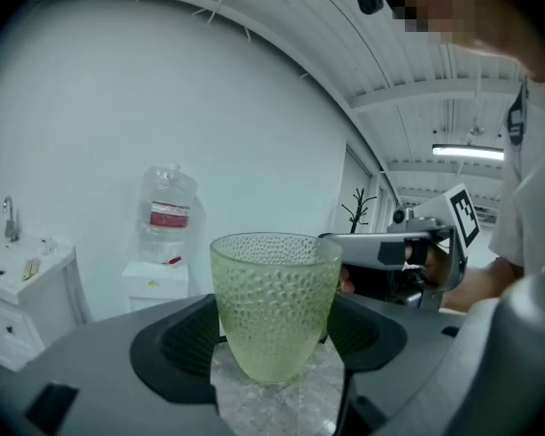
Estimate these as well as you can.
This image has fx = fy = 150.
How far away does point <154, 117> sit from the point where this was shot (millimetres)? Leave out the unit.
616
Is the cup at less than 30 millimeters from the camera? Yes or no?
no
